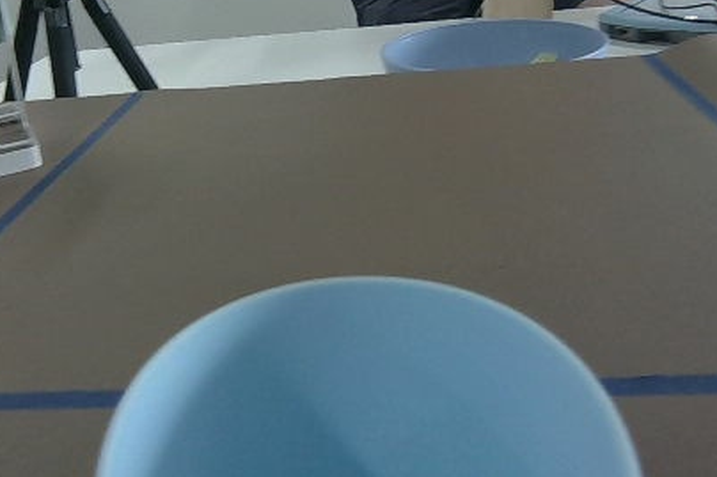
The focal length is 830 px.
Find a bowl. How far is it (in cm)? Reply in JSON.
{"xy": [510, 39], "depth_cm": 81.2}
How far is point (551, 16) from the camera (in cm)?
120.7
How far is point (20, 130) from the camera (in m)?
0.582
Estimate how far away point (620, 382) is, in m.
0.271
